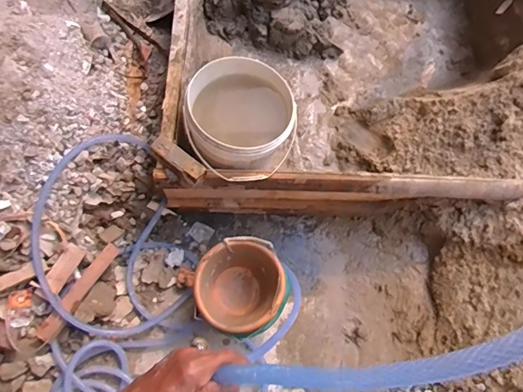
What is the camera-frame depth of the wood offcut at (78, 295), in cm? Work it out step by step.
Opposite edges: (114, 245), (41, 340)
Real size across the line of sight ≈ 35.8 cm
Size in pixels = √((114 - 41)² + (340 - 245)²) = 120 px
Focal length ≈ 400 px
Distance = focal length × real size / size in pixels = 400 × 35.8 / 120 = 119.3 cm
